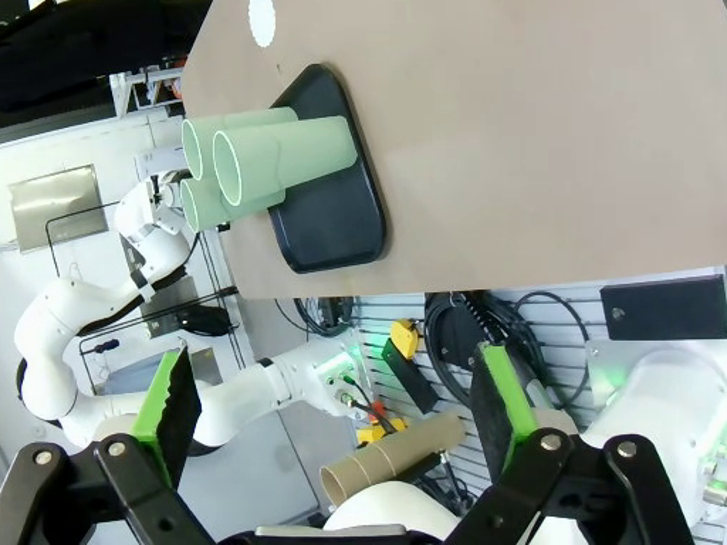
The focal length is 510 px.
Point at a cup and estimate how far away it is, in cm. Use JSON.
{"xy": [259, 161], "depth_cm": 54.6}
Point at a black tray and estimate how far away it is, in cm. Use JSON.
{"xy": [328, 222], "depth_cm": 73.3}
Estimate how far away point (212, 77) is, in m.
1.028
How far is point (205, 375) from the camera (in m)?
4.309
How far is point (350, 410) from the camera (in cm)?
106.3
